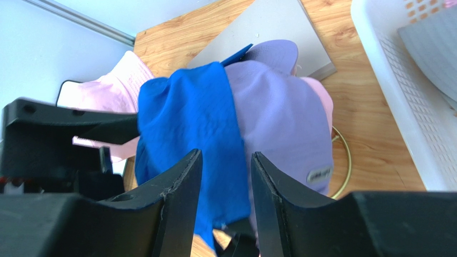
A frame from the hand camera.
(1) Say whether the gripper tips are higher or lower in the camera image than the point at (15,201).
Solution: Higher.
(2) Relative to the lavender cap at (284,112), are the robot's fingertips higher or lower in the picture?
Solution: Lower.
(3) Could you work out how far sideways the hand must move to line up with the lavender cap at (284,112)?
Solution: 4.6 cm to the right.
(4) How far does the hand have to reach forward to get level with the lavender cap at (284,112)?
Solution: 3.9 cm.
